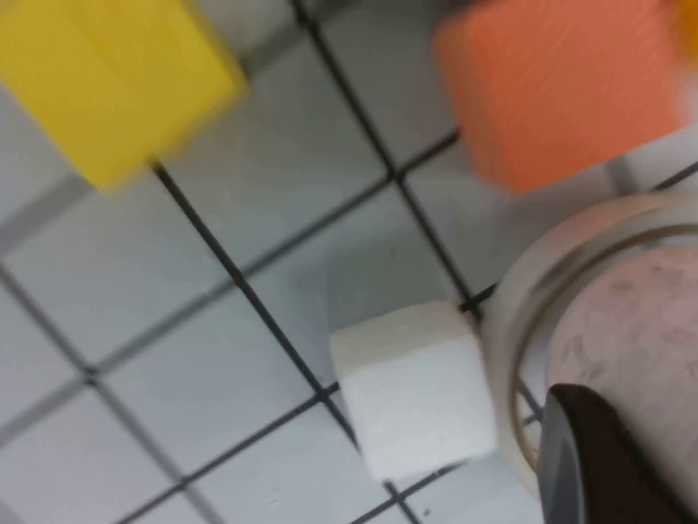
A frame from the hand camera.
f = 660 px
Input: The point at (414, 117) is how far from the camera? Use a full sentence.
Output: The photo places the point at (414, 117) at a depth of 16.6 centimeters.
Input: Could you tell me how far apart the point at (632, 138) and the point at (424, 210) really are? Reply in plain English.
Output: Straight-line distance, the point at (632, 138) to the point at (424, 210): 5.5 centimeters.
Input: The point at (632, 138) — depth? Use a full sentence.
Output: The photo places the point at (632, 138) at a depth of 13.4 centimeters.
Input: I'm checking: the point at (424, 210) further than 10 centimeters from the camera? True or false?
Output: true
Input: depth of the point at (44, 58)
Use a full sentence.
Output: From the viewpoint of this photo, the point at (44, 58) is 12.1 centimeters away.
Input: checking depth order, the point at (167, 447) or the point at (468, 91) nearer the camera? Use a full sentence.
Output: Of the point at (167, 447) and the point at (468, 91), the one in front from the camera's view is the point at (468, 91).
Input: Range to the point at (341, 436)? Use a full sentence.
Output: The depth of the point at (341, 436) is 19.1 centimeters.
